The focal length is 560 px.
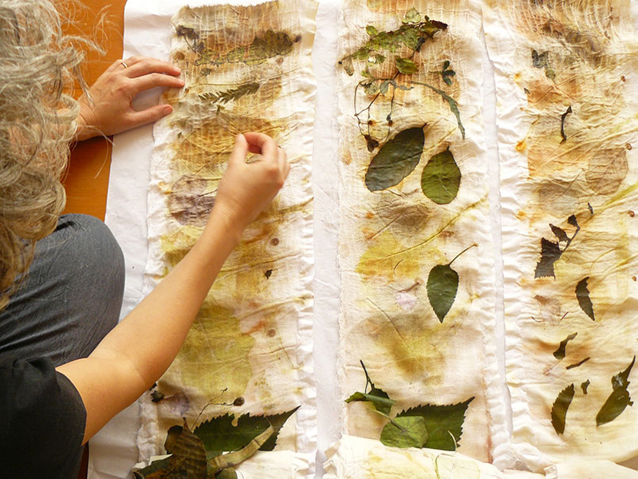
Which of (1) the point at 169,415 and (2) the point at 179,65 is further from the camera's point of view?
(2) the point at 179,65

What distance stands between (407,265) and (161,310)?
304 mm

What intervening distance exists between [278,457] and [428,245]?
313 mm

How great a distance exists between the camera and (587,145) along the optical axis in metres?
0.75

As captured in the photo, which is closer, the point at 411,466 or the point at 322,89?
the point at 411,466

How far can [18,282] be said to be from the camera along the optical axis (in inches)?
21.1

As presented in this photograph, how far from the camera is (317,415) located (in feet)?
2.20

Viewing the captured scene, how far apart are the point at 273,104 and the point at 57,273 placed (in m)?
0.36

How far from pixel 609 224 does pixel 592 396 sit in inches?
8.5

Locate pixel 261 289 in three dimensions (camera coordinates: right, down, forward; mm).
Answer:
(-73, 63, 705)

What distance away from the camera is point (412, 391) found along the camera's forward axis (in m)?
0.67

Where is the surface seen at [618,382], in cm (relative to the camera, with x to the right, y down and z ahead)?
(35, 17, 67)

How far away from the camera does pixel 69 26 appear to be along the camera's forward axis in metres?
0.82

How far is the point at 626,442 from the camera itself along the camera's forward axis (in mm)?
646

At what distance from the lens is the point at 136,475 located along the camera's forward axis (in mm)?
646

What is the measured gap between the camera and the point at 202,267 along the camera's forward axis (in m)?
0.60

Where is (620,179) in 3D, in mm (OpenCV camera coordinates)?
(391, -78, 734)

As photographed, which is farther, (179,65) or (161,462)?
(179,65)

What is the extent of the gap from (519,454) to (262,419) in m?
0.30

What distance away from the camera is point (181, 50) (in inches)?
31.4

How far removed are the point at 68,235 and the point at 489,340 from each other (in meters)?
0.52
